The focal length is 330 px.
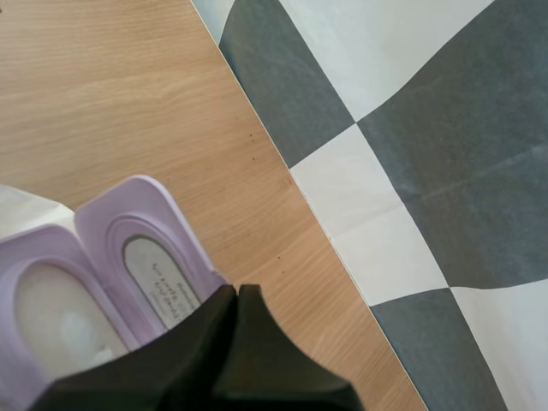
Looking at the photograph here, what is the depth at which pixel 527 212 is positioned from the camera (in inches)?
7.79

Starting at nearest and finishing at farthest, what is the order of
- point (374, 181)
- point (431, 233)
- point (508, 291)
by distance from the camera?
point (508, 291) → point (431, 233) → point (374, 181)

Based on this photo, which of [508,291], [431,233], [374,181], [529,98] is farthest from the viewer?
[374,181]

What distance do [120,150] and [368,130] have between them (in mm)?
195

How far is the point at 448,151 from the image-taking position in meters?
0.22

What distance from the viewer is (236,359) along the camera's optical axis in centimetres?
6.2

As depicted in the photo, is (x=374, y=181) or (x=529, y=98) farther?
(x=374, y=181)

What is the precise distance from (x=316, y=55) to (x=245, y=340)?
259 millimetres

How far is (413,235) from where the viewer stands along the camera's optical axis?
273mm

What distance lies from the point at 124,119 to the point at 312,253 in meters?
0.20

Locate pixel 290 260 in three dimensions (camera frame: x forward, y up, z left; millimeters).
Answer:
(294, -46, -13)

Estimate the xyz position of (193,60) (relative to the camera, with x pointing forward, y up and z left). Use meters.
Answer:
(0.311, 0.140, 0.077)

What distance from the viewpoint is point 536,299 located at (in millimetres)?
210

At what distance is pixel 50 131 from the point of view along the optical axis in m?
0.23

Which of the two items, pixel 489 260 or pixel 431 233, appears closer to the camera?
pixel 489 260

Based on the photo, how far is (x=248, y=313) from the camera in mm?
92

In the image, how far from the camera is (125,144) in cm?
25.1

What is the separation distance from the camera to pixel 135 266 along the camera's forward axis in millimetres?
136

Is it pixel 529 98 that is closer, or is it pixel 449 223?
pixel 529 98

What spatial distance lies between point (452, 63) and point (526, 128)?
0.06 m

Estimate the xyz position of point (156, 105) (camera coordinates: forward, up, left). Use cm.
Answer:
(27.6, 8.6, 10.0)

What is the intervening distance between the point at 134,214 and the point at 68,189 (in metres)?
0.12

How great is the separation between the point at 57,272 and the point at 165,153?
147 millimetres
